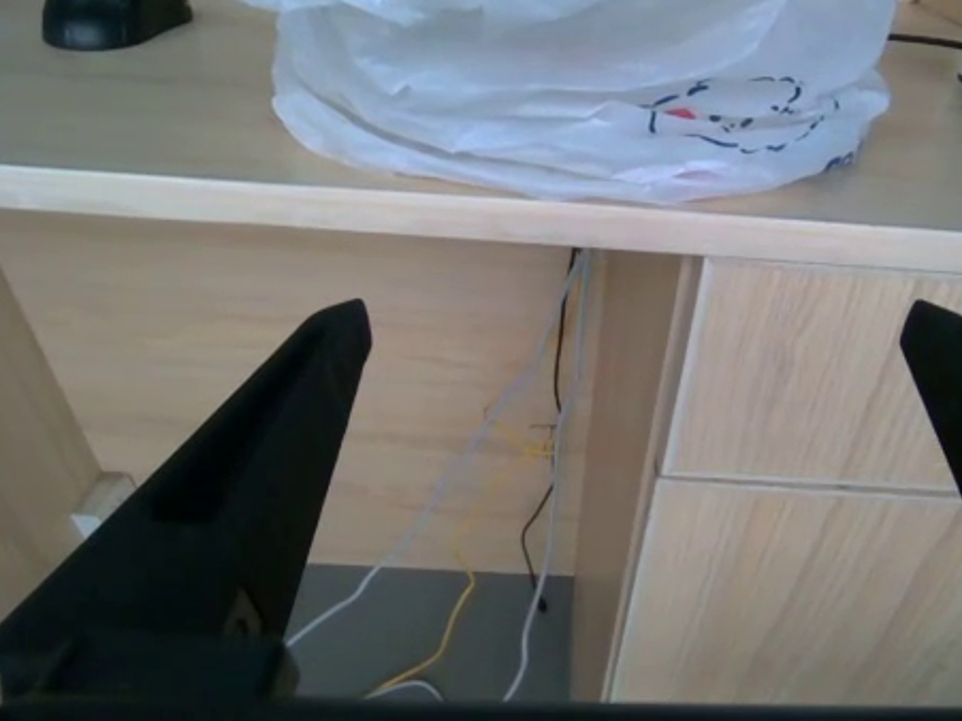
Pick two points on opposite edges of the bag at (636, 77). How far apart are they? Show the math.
True span ≈ 25.8 cm
Edge pixels: (274, 77), (877, 77)
Apparent span = 877 − 274 = 603 px
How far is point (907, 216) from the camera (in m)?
0.279
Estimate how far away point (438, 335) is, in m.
0.870
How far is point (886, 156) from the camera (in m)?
0.325
